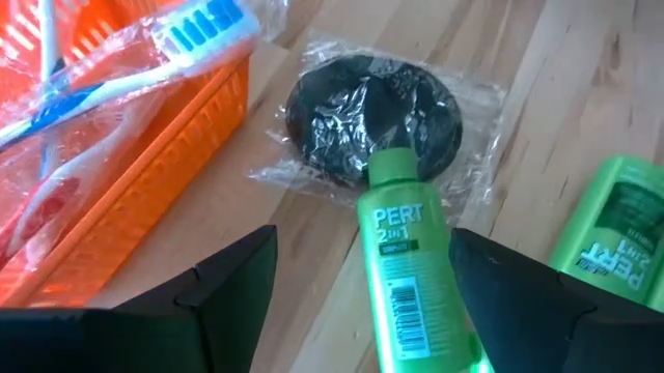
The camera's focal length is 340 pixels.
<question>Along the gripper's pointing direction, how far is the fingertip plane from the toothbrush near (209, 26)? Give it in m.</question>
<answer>Around 0.044m</answer>
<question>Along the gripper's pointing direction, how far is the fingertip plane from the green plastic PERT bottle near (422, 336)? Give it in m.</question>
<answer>Around 0.011m</answer>
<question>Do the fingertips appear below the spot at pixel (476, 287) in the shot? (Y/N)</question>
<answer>N</answer>
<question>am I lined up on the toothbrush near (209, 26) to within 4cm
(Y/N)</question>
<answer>N</answer>
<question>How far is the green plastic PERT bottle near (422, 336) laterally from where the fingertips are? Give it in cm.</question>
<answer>Right 2.6cm</answer>
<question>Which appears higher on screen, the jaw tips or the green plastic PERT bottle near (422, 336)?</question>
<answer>The jaw tips</answer>
